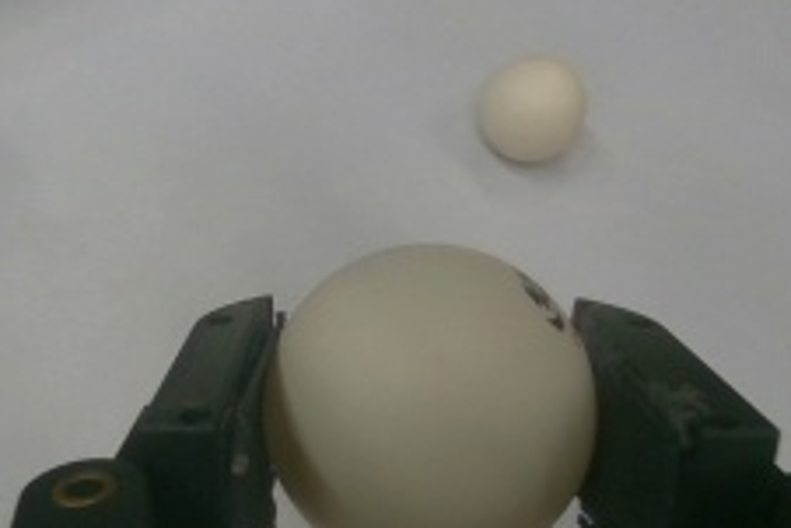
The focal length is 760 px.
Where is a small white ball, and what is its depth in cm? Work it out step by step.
Pixel: (533, 103)
Edges: (477, 110), (586, 110)
Size in pixels = 586 - 477 = 109 px
Actual size ≈ 4.0 cm
Distance from the camera = focal length × actual size / size in pixels = 760 × 4.0 / 109 = 27.9 cm
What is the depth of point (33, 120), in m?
0.301
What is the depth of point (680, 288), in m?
0.285
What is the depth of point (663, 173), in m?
0.308
